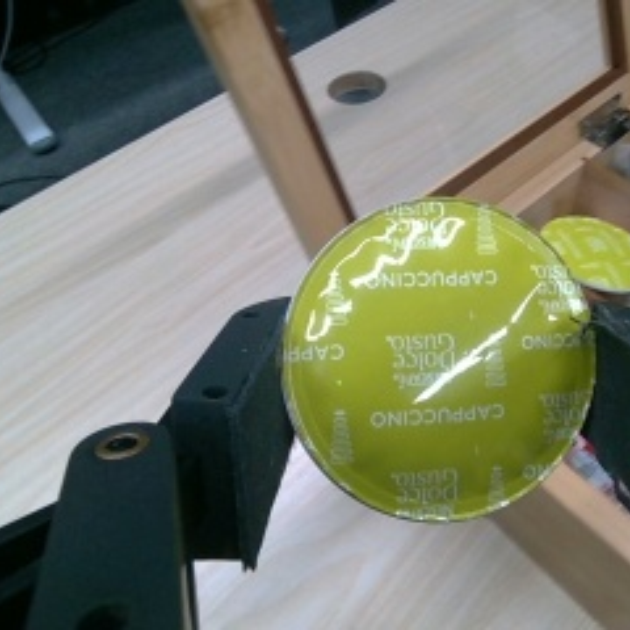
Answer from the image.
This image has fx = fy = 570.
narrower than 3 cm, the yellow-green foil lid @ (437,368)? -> No
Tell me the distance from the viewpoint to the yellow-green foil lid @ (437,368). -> 82 mm
